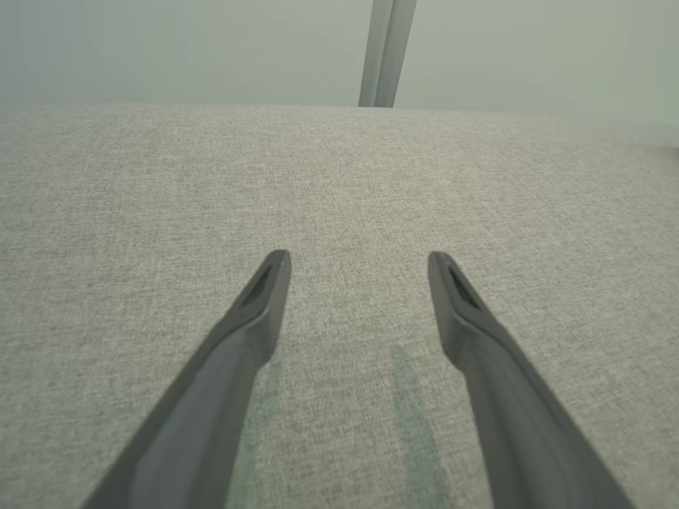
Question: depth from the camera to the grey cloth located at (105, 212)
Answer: 0.164 meters

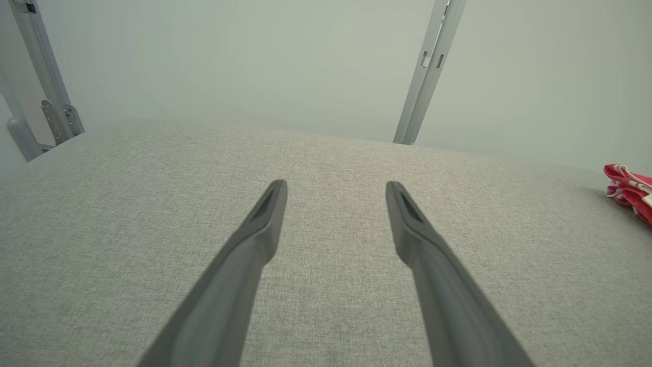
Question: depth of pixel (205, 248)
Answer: 0.209 meters

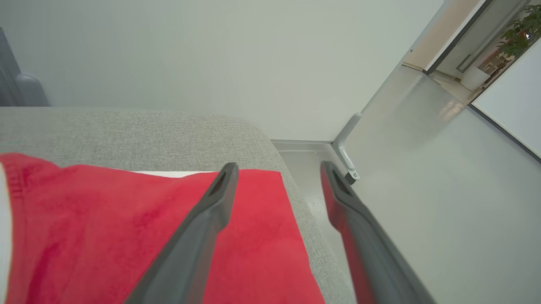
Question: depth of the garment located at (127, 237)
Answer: 0.128 meters

